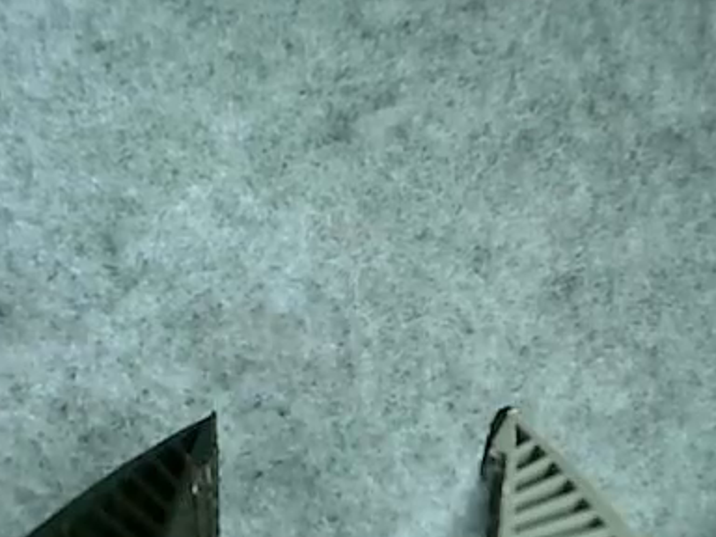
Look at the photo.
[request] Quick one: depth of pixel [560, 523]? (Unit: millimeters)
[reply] Estimated at 103 mm.
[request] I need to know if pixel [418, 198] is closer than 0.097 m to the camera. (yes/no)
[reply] No
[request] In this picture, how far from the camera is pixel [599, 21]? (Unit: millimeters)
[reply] The camera is 145 mm from pixel [599, 21].
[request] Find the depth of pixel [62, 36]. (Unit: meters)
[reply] Its depth is about 0.120 m.
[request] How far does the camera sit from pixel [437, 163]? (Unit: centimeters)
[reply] It's roughly 14.1 cm from the lens.
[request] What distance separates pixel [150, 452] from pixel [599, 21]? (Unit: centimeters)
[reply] That's roughly 9.9 cm.
